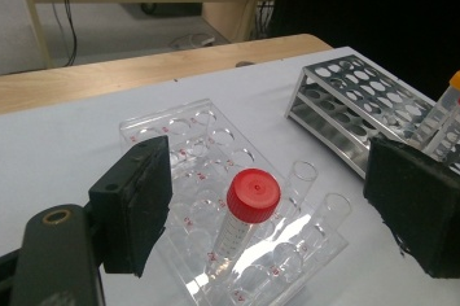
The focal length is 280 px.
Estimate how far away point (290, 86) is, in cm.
42.7
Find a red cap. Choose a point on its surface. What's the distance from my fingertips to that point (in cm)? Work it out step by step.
Where the fingertips would meet: at (264, 155), depth ≈ 11.2 cm
Red cap: at (254, 191), depth ≈ 11.3 cm
Forward = object depth - fingertip depth = 11.3 - 11.2 = 0.1 cm
Right of the fingertips ≈ -0.4 cm
Down from the fingertips ≈ 1.4 cm
Distance = √(forward² + right² + down²) = √(0.1² + (-0.4)² + 1.4²) = 1.5 cm
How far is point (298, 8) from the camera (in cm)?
135.2
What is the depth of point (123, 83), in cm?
38.2
